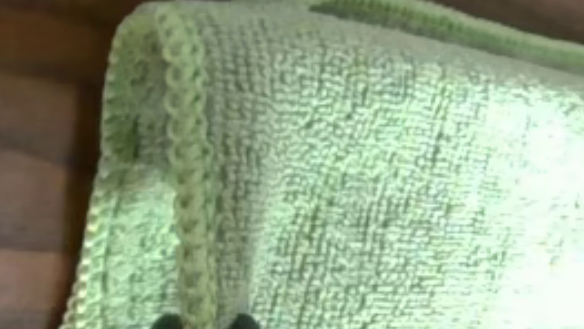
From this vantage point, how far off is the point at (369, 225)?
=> 12.3 centimeters
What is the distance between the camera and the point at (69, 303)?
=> 12.3 centimeters
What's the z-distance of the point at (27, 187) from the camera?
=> 11.1 centimeters
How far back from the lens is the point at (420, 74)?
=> 12.1 centimeters
